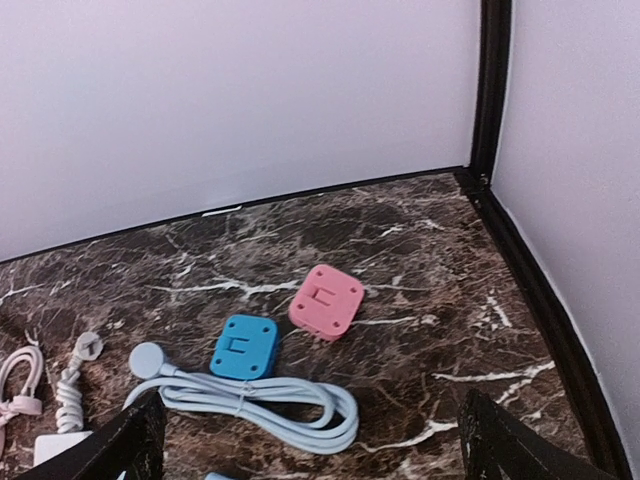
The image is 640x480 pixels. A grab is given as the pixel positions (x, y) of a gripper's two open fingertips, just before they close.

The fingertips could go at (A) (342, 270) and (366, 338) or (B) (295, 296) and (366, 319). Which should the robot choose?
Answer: B

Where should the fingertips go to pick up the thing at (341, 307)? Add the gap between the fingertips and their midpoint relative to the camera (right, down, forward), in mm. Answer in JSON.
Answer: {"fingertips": [[291, 295], [373, 315]], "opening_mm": 86, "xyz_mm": [20, 63, 327]}

